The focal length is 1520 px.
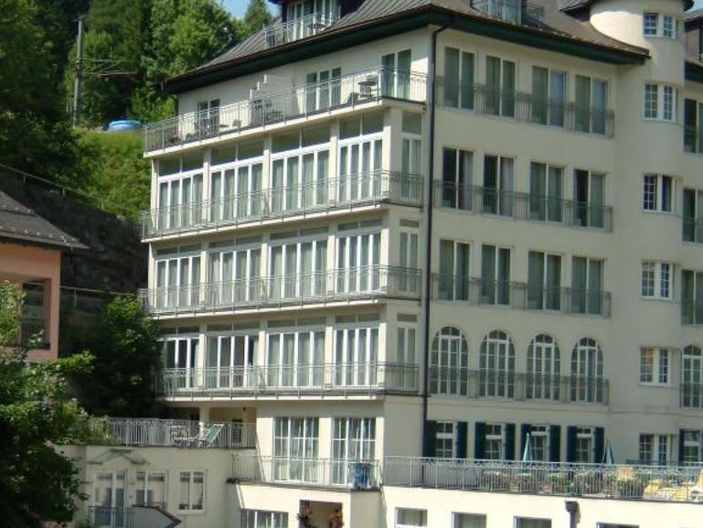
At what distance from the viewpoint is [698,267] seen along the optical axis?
51218 mm

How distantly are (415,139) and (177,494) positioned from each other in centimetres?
1258

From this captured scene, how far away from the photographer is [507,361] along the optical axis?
153 ft

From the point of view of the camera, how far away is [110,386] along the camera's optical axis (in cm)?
5000

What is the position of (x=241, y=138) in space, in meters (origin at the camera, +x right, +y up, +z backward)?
(-3.64, 4.14, -50.48)

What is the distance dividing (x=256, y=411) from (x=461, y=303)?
7.86 metres

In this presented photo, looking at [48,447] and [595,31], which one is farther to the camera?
[595,31]

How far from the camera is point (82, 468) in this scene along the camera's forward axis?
42.3 metres

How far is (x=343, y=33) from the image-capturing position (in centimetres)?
4768

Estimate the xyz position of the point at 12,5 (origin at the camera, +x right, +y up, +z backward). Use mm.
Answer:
(-15013, 11510, -66831)

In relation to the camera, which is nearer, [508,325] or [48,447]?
[48,447]

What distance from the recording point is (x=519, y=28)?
4705 centimetres

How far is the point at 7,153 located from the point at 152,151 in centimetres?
1159

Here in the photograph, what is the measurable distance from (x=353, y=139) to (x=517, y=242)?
5.90 meters

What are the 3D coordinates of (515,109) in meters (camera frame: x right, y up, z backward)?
(4.91, 4.68, -47.68)

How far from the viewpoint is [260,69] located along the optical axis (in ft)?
169

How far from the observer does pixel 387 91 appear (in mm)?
46233

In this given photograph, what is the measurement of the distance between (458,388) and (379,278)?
403 cm

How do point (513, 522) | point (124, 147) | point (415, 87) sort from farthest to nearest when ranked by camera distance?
1. point (124, 147)
2. point (415, 87)
3. point (513, 522)

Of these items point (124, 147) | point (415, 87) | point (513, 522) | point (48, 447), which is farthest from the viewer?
point (124, 147)

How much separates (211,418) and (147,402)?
230cm

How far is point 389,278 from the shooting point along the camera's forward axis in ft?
145
